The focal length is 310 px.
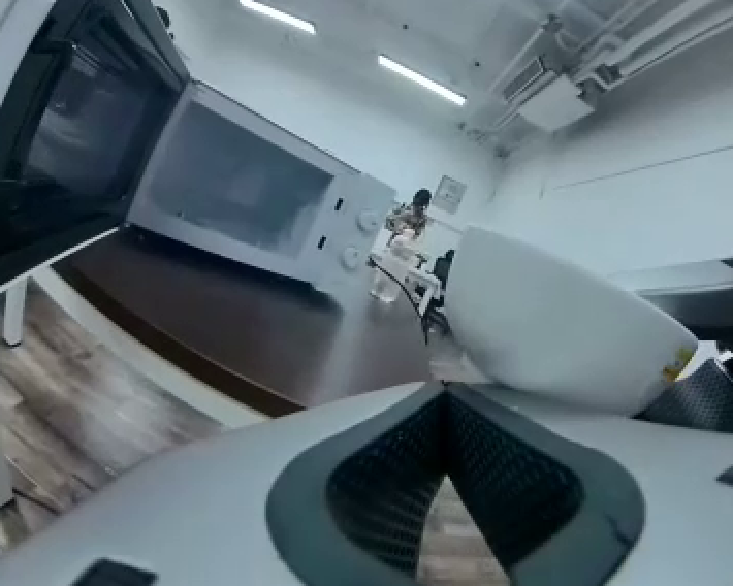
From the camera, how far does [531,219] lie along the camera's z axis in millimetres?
3048

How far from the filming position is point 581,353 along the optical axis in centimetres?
7.1

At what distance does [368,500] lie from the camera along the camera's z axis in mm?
78

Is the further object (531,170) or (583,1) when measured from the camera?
(531,170)

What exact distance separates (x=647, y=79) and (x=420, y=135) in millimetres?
3207

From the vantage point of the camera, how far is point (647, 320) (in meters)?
0.06

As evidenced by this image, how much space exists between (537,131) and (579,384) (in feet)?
15.21

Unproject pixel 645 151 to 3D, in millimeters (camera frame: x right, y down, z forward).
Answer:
(2025, -986, 1536)

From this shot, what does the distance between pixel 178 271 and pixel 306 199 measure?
249mm

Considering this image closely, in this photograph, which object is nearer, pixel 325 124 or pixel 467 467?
pixel 467 467

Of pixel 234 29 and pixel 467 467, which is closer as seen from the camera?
pixel 467 467

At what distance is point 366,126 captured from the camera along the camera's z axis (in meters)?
4.21

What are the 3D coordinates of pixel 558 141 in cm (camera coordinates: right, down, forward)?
(220.4, -174.9, 287.9)

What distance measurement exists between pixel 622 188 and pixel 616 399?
2.59 metres

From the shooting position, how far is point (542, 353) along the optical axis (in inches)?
3.09

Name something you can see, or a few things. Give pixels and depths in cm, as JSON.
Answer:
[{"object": "bowl", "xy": [560, 318], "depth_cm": 7.3}]

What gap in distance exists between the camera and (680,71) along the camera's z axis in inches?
46.15

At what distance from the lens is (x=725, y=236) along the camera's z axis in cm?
89.2
